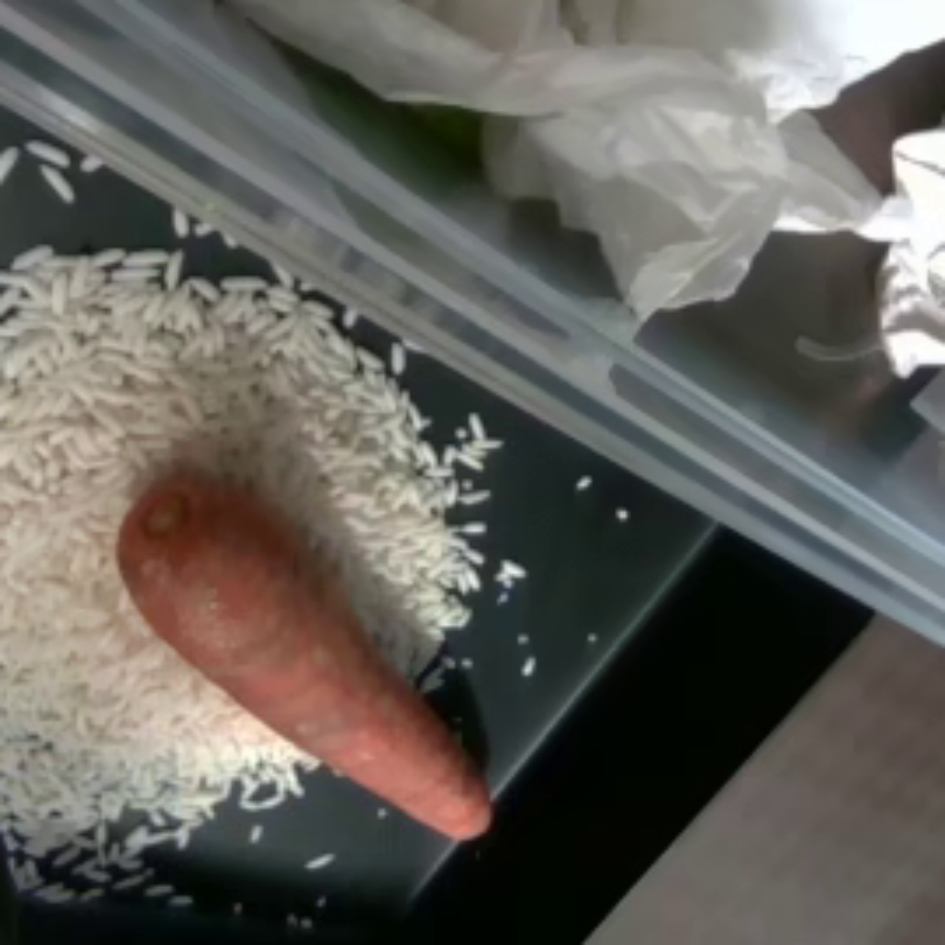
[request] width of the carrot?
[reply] 2.5 centimeters
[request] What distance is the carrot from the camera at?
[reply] 19.3 centimeters
